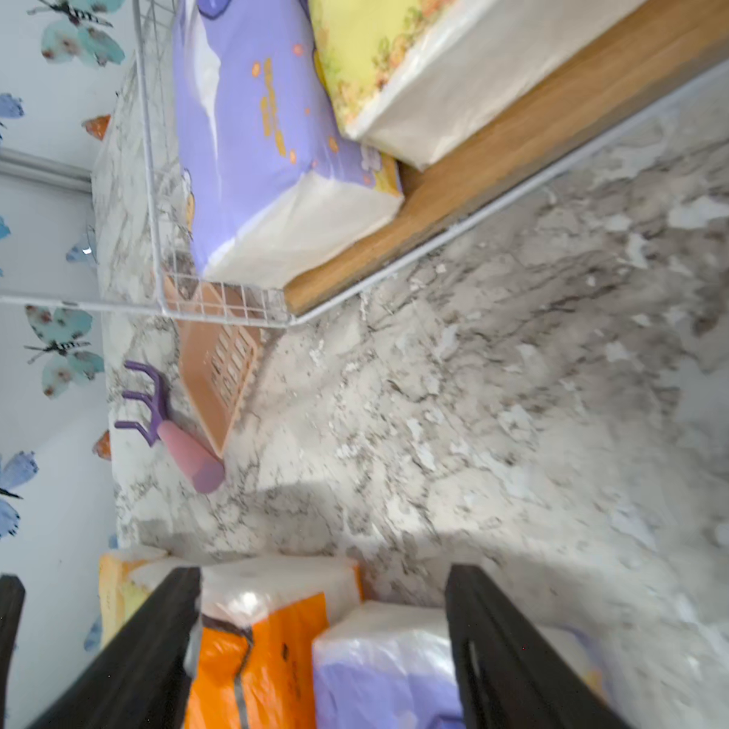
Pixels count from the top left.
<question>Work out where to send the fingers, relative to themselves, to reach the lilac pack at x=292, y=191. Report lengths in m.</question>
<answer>Left by 0.008 m, up by 0.074 m, forward by 0.086 m.</answer>
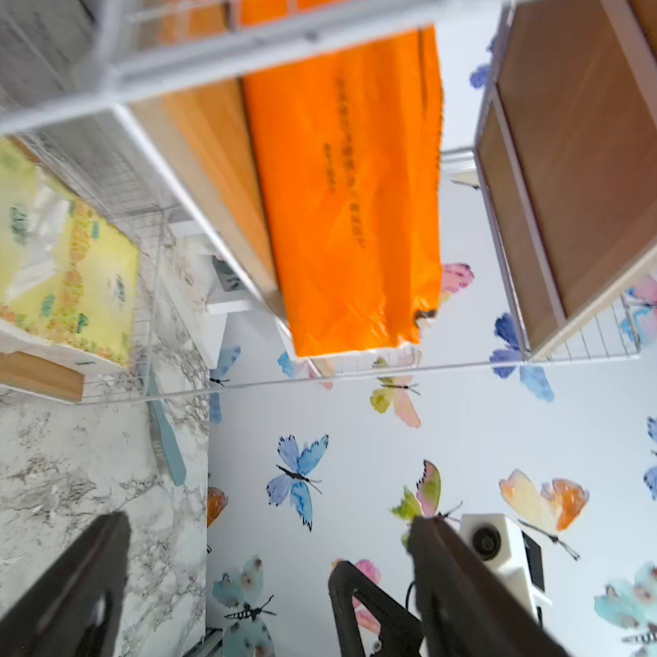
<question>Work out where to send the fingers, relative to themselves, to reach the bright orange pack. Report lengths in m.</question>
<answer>Right by 0.033 m, up by 0.071 m, forward by 0.131 m.</answer>
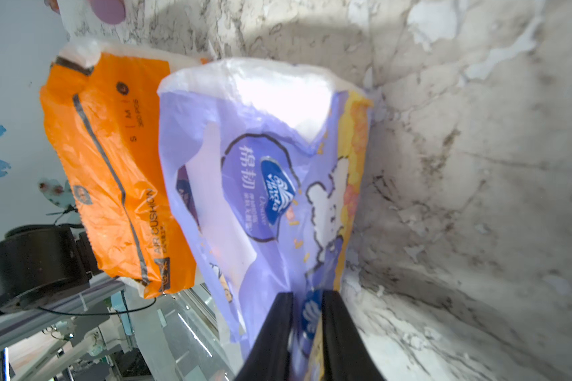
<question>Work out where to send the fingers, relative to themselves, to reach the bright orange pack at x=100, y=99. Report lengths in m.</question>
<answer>Left by 0.104 m, up by 0.071 m, forward by 0.056 m.</answer>
